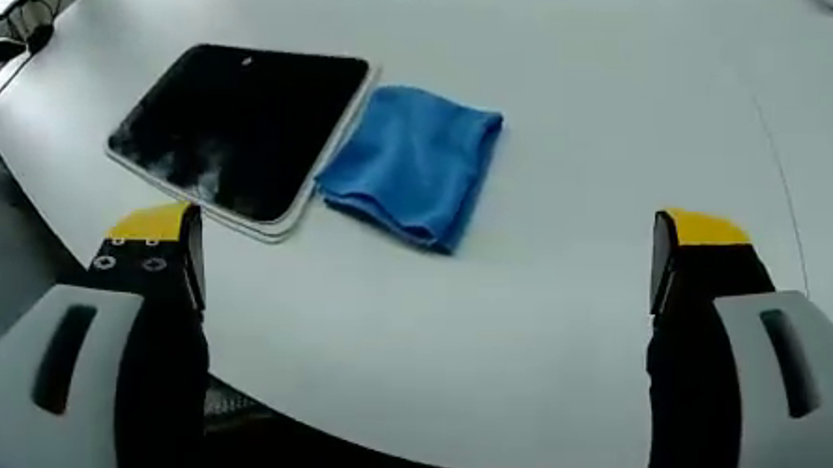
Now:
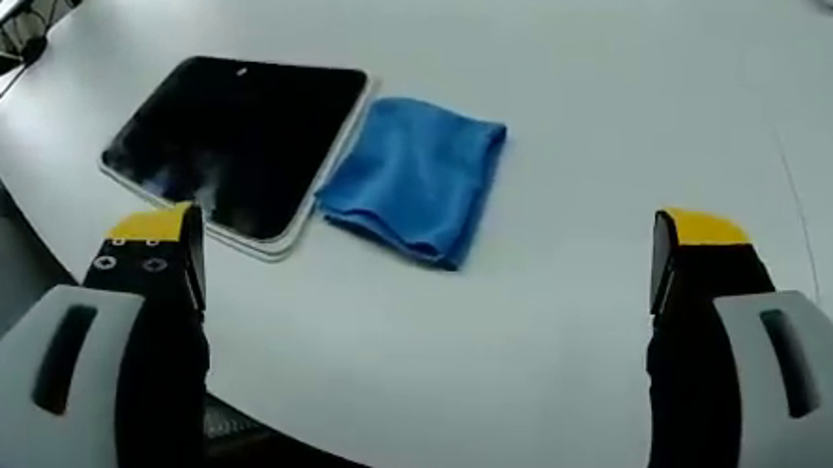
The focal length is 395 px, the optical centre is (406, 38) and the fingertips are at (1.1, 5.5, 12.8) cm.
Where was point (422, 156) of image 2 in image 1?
[419, 143]
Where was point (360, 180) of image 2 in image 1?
[359, 165]
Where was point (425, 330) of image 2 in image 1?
[419, 312]
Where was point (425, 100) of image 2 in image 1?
[424, 88]
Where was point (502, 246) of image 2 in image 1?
[500, 234]
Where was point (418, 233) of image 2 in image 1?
[413, 216]
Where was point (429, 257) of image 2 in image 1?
[423, 240]
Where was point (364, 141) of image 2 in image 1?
[363, 128]
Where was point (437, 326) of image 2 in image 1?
[430, 309]
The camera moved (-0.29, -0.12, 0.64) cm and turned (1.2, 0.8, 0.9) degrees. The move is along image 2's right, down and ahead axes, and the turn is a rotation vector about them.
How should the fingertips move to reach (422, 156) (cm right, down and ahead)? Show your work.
In image 1: (419, 143)
Lens distortion: small
With the camera's turn undone = (419, 143) rotated by (-1.2, -0.8, -0.9) degrees = (415, 152)
Shift in x = 415 - 422 = -7 px, too small to triangulate
Estimated depth ≈ 21.9 cm
Right of the camera ≈ 0.9 cm
Down from the camera ≈ 6.8 cm
Offset = (right, down, depth) - fingertips = (0.9, 6.8, 21.9) - (1.1, 5.5, 12.8) = (-0.2, 1.3, 9.1) cm
If I closed now, would that point be between the fingertips? no
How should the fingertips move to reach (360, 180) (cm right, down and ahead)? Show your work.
In image 1: (359, 165)
Lens distortion: small
With the camera's turn undone = (359, 165) rotated by (-1.2, -0.8, -0.9) degrees = (355, 175)
Shift in x = 355 - 360 = -5 px, too small to triangulate
Estimated depth ≈ 21.5 cm
Right of the camera ≈ -2.7 cm
Down from the camera ≈ 8.2 cm
Offset = (right, down, depth) - fingertips = (-2.7, 8.2, 21.5) - (1.1, 5.5, 12.8) = (-3.8, 2.7, 8.7) cm
If I closed now, would that point be between the fingertips? no
